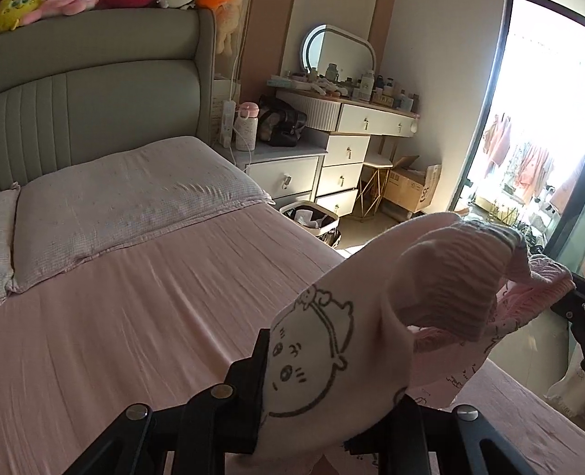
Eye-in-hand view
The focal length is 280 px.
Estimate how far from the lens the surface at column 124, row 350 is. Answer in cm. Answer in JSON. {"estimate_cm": 35.0}
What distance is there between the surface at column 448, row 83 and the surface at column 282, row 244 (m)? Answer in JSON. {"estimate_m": 1.669}
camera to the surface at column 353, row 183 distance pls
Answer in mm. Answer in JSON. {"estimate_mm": 1527}
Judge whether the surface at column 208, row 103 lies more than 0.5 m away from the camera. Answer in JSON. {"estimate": true}
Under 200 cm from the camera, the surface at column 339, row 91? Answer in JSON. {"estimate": true}
